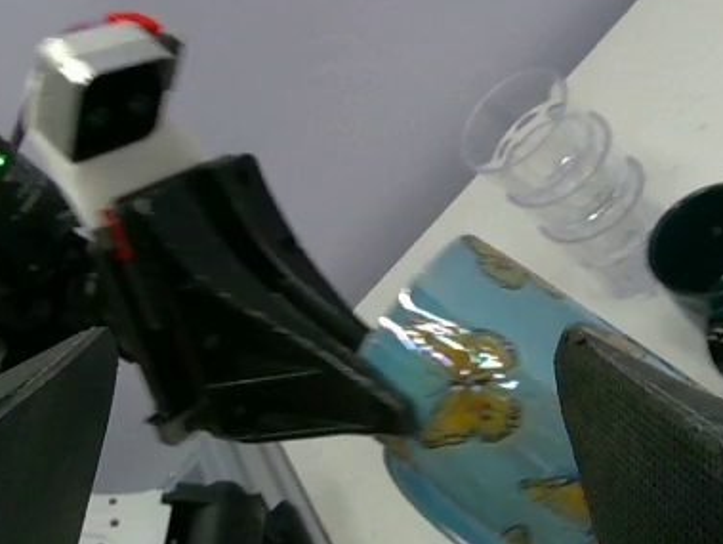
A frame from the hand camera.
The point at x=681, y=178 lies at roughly 625 millimetres from the camera.
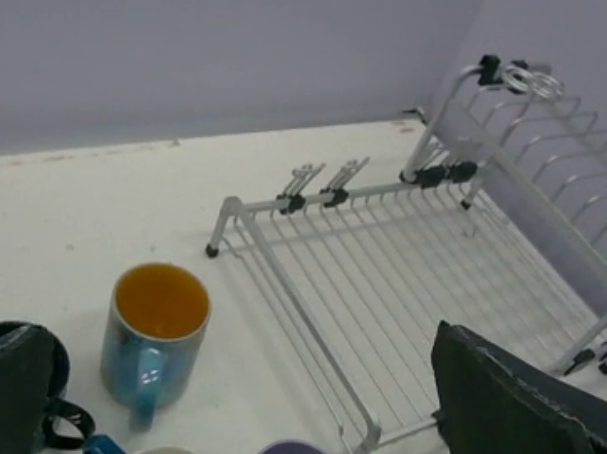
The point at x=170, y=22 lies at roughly 796 millimetres from the camera.
